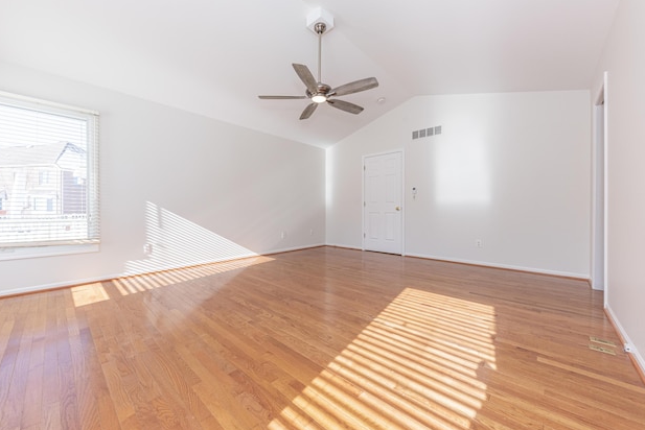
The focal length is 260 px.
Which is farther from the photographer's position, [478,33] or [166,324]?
[478,33]

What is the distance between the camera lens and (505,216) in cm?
419

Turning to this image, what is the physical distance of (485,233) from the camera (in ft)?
14.4

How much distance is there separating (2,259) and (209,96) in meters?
3.13

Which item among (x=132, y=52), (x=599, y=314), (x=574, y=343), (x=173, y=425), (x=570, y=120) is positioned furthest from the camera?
(x=570, y=120)

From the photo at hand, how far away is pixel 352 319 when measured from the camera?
7.68 ft

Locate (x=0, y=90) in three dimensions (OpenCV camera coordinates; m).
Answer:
(-3.42, -1.33, 2.74)

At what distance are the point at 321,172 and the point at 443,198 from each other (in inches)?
119

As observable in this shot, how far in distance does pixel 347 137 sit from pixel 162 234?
14.4 feet

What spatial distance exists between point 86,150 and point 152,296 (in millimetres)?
2093

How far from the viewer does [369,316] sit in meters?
2.41

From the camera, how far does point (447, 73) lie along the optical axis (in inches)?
152

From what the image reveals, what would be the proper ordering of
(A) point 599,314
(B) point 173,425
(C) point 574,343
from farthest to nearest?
(A) point 599,314 → (C) point 574,343 → (B) point 173,425

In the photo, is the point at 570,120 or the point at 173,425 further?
the point at 570,120

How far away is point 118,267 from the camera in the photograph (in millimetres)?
3581

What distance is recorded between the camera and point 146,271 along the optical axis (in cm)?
386

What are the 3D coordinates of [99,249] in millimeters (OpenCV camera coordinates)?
(-2931, 461, 3420)

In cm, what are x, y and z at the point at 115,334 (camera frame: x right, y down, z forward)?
(-164, 95, 206)

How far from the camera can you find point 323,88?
9.46 feet

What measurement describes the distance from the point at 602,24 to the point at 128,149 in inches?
214

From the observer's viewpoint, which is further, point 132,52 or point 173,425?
point 132,52

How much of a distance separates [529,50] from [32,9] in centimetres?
496

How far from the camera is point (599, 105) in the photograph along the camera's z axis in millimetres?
3092
